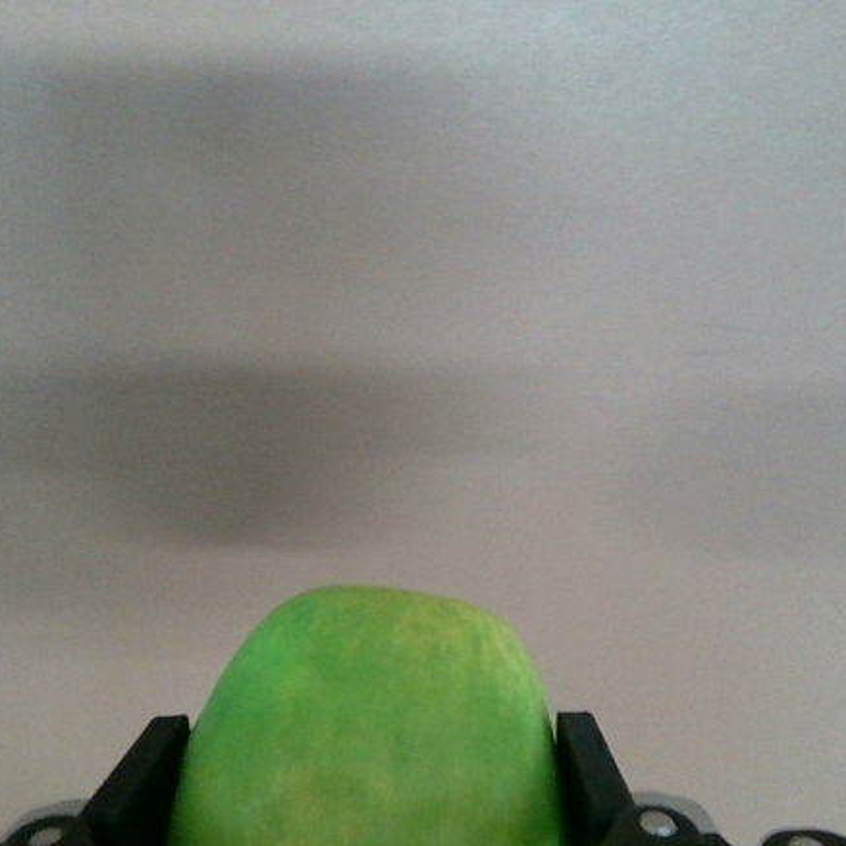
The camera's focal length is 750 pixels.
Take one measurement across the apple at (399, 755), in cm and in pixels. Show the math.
Real span ≈ 6.6 cm
Opposite edges: (185, 755), (554, 755)
Apparent span = 554 - 185 = 369 px
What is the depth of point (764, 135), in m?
0.257
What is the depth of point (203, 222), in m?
0.271
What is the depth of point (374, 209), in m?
0.269
